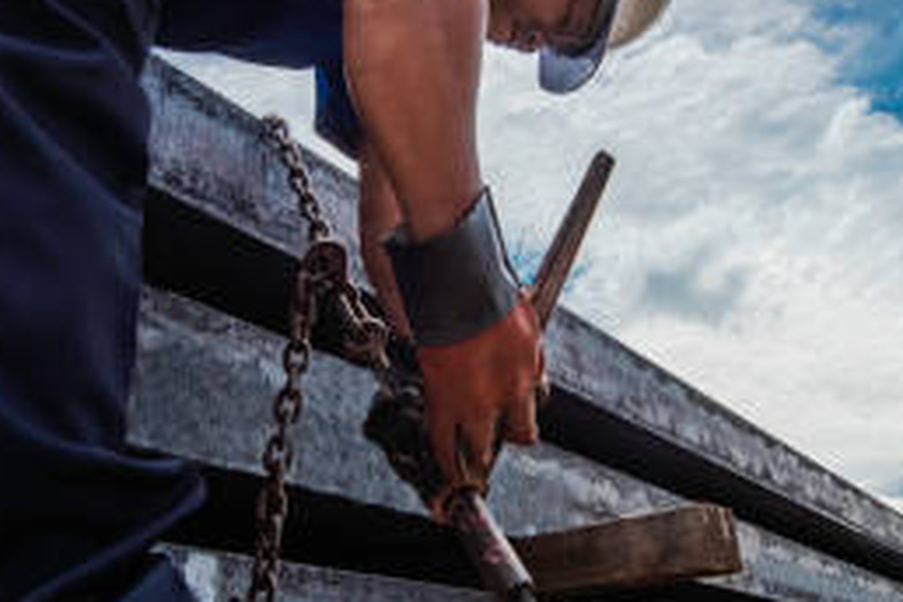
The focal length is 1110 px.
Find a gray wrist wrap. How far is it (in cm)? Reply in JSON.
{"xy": [456, 278], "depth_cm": 90.0}
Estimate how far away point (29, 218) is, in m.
0.65
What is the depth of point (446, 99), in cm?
83.7
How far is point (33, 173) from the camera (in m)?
0.66
